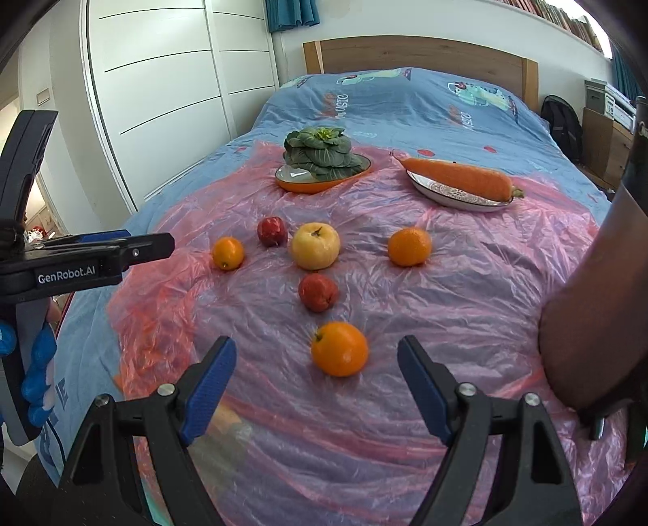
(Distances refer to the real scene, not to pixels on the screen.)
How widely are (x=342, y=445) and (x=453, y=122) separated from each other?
104.7cm

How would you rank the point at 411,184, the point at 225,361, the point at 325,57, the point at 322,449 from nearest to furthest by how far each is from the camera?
the point at 225,361
the point at 322,449
the point at 411,184
the point at 325,57

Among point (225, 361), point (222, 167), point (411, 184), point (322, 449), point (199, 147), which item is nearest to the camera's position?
point (225, 361)

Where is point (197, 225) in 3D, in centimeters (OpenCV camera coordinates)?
(-18.1, -7.1, 34.3)

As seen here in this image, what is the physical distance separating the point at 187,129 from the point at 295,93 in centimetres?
53.8

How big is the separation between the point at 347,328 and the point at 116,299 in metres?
0.265

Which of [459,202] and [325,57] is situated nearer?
[459,202]

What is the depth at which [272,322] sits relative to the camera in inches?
8.38

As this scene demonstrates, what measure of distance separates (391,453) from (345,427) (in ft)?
0.121

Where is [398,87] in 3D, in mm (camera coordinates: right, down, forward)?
(341, -769, 787)

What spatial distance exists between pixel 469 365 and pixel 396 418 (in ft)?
0.230

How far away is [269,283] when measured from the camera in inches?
9.79

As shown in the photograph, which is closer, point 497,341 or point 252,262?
point 497,341

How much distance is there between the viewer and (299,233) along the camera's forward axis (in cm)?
25.8

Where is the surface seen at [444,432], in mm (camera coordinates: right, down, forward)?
(39, 49, 57)

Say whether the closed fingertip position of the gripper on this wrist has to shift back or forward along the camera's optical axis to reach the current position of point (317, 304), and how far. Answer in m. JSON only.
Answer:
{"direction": "forward", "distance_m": 0.080}

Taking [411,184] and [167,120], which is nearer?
[411,184]

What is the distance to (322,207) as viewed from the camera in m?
0.324

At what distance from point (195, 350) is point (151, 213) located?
415 millimetres

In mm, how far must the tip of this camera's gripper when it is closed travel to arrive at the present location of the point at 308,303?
83

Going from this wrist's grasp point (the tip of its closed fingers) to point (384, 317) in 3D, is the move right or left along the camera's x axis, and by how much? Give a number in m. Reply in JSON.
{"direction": "right", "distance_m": 0.055}

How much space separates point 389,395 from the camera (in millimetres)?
154

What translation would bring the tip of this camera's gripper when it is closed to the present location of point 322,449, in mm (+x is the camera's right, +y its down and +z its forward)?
(3, 79, 3)

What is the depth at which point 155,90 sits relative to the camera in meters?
0.670

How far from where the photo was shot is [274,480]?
0.385ft

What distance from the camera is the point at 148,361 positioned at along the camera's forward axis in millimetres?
188

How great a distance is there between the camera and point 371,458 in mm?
123
